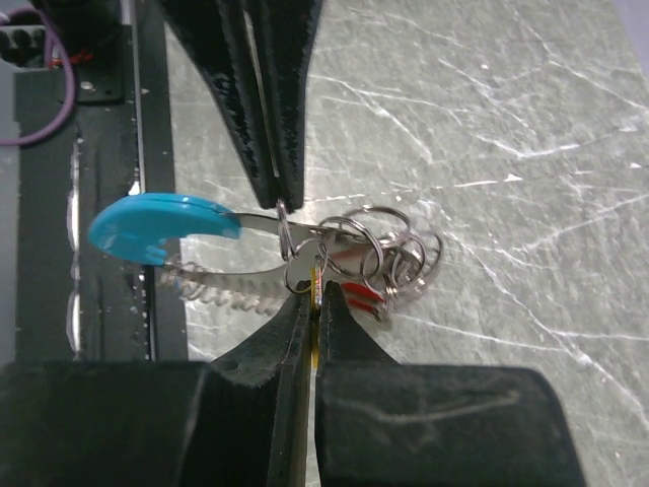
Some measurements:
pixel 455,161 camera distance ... 51.4 cm
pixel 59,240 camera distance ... 40.6 cm
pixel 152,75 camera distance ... 48.9 cm
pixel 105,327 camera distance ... 38.9 cm
